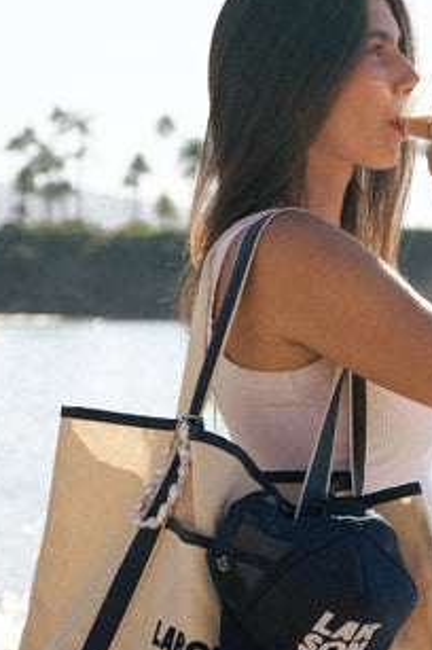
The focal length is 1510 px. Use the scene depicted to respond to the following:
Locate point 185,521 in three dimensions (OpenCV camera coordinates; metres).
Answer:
(-0.03, 0.19, 1.44)

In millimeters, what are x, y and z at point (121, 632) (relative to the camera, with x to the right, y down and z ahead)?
(-91, 298, 1448)

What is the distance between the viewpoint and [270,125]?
168 centimetres

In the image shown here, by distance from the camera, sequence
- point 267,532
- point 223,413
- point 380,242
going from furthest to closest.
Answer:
1. point 380,242
2. point 223,413
3. point 267,532

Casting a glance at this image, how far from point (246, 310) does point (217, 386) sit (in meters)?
0.11

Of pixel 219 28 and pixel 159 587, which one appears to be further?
pixel 219 28

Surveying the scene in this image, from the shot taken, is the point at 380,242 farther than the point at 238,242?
Yes

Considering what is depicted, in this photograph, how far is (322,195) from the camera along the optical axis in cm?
173

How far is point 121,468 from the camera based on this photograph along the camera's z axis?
4.90 ft

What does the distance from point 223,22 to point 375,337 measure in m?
0.46

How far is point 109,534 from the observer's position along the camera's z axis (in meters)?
1.48

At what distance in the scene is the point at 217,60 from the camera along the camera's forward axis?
1725 millimetres

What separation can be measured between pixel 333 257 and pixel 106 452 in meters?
0.30

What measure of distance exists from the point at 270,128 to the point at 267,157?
1.3 inches

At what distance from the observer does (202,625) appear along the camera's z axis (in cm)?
142

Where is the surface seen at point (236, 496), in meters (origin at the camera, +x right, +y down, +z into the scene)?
(0.02, 0.16, 1.44)

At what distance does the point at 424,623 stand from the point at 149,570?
270mm

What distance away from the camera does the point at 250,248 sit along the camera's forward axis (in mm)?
1496

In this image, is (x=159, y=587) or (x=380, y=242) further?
(x=380, y=242)

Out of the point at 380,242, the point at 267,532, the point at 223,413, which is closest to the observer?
the point at 267,532

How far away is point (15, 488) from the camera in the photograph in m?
17.5

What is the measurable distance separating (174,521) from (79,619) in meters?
0.14

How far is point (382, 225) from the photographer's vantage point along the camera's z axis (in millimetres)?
1935
